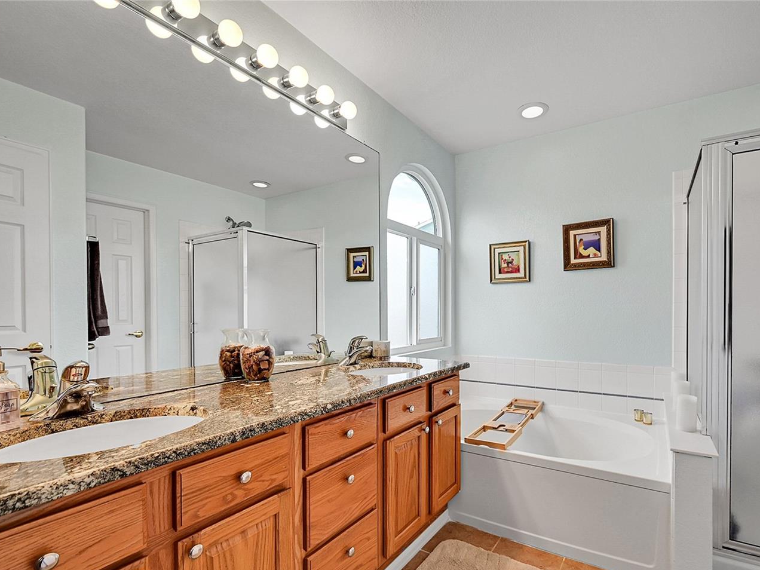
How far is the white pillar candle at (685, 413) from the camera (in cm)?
173.6
